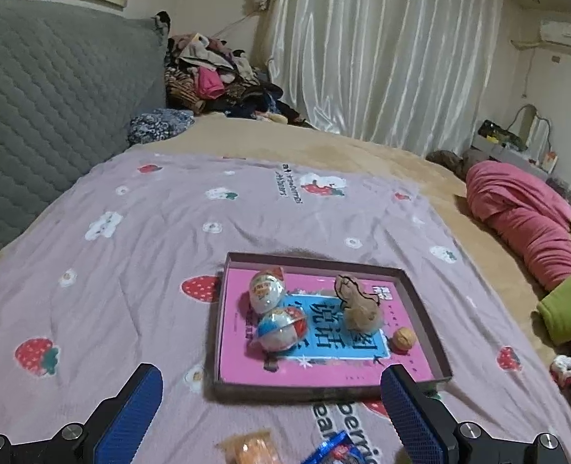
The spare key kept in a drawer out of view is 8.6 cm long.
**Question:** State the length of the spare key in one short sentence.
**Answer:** The spare key is 8.6 cm long.

**Question:** Report the depth value at the rolled pink quilt at x=526, y=221. (in cm)
**Answer:** 72.7 cm.

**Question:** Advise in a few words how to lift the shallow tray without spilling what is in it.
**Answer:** Keep it level and lift slowly.

**Question:** Where along the depth axis is the spot at x=404, y=339, counting from the camera, in cm?
**Answer:** It's roughly 37.8 cm from the lens.

**Question:** Which of the shallow box tray at x=427, y=320 or the spot at pixel x=122, y=311 is the shorter distance from the camera?
**Answer:** Should be the spot at pixel x=122, y=311.

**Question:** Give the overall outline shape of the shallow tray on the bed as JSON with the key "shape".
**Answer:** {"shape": "rectangle"}

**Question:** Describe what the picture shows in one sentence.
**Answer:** A shallow tray with a pink and blue inside holds a few small soft-looking items on a bed covered in a strawberry-patterned sheet, with a black gripper at the bottom edge.

